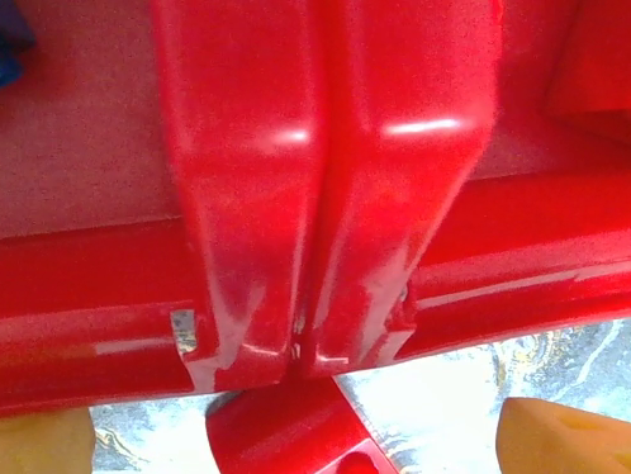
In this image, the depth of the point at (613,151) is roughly 118 mm.
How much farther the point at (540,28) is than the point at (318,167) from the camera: 69 mm.
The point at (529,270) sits 79 mm from the camera.
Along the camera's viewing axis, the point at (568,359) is 133 mm out.
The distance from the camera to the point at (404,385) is 125 mm.
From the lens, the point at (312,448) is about 104 mm away.
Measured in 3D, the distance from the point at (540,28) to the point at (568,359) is 82 mm.
